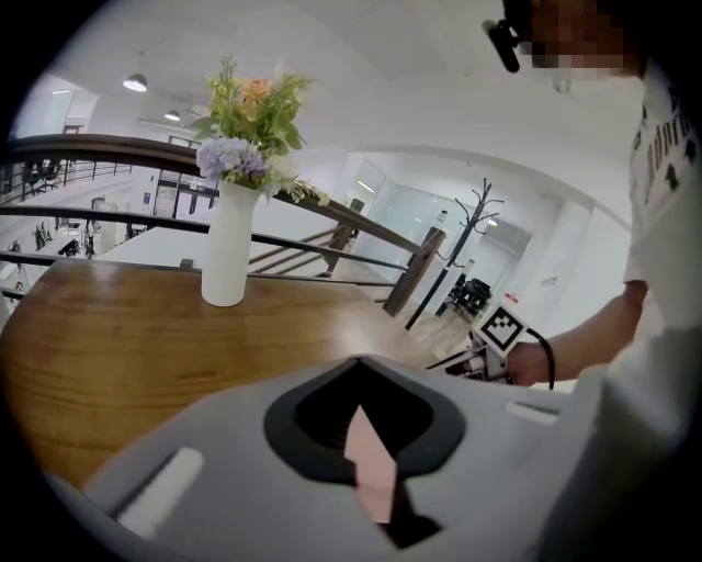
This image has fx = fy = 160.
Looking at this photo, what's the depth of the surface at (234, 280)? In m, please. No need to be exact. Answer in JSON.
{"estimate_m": 0.29}
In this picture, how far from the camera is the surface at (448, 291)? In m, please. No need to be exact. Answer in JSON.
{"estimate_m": 3.12}
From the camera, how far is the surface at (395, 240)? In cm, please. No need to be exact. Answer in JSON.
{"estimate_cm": 111}
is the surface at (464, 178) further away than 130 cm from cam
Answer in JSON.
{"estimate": true}
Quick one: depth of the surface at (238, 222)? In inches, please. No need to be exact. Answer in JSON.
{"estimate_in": 10}
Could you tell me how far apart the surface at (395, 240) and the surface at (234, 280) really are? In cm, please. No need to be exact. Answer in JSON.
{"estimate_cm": 101}
